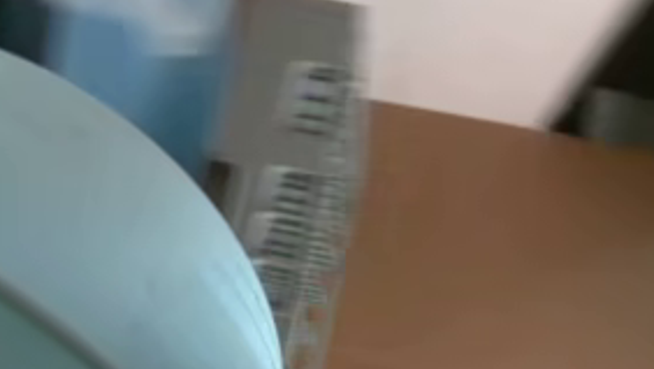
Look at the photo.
Along the viewing direction, how far away is the spot at pixel (397, 117) in inches? 47.7 in
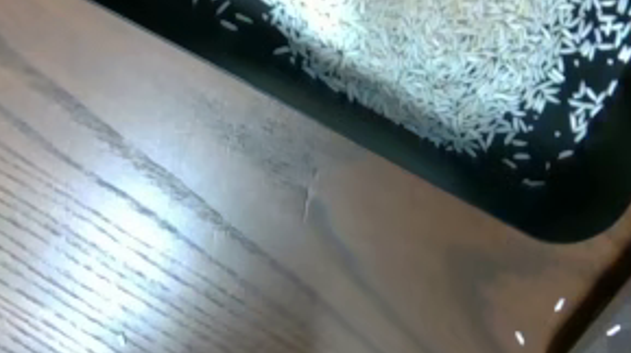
Along the viewing direction, how far away is the spot at pixel (553, 229) in inches? 10.1 in
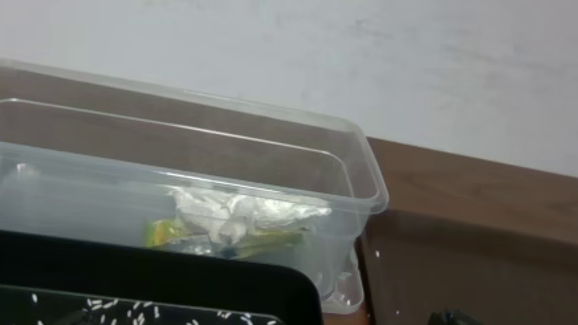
Along the viewing direction, how far away is the spot at pixel (239, 319) in inches? 11.7 in
